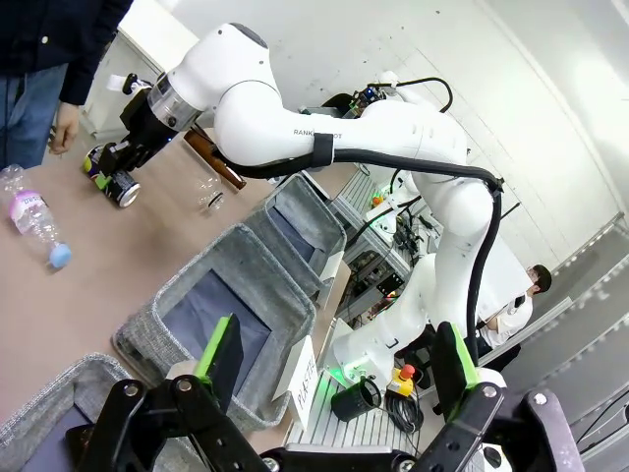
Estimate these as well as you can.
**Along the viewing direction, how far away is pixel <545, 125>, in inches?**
~110.8 inches

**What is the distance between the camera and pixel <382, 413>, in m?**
~0.957 metres

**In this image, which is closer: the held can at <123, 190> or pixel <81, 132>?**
the held can at <123, 190>

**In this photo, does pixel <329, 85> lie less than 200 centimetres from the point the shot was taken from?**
nope

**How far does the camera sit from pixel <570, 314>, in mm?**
~3018 millimetres

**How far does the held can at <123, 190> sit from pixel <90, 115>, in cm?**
~189.0 centimetres

